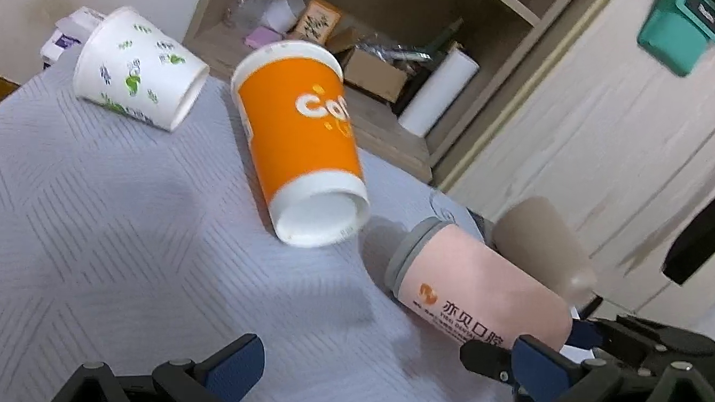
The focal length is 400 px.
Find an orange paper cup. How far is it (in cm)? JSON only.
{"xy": [287, 87], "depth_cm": 23.9}
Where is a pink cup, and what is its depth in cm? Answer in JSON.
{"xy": [440, 273], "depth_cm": 23.0}
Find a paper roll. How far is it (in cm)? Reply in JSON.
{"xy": [458, 68], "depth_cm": 64.1}
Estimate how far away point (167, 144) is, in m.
0.23
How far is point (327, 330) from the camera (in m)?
0.22
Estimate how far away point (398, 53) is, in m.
0.74
